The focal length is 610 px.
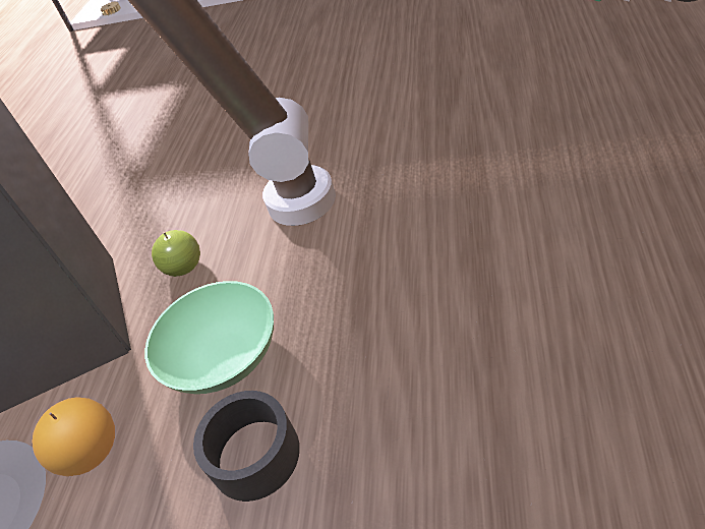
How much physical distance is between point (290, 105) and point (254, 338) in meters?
0.312

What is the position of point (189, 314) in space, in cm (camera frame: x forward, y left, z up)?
(75.4, 20.0, -6.2)

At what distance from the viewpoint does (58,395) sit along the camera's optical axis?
29.32 inches

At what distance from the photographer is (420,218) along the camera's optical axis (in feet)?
2.707

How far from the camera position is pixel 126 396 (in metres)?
0.722

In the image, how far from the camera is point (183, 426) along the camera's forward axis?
2.219ft

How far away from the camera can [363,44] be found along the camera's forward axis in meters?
1.199

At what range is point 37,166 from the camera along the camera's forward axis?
0.730 meters

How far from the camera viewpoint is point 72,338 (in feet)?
2.359

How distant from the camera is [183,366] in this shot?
723 millimetres

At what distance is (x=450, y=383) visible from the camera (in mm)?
645

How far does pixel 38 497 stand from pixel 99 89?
0.940 metres

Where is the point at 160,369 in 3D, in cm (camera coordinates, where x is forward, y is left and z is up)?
(69.7, 21.8, -11.9)

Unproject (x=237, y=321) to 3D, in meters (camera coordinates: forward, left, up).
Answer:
(0.755, 0.142, -0.071)
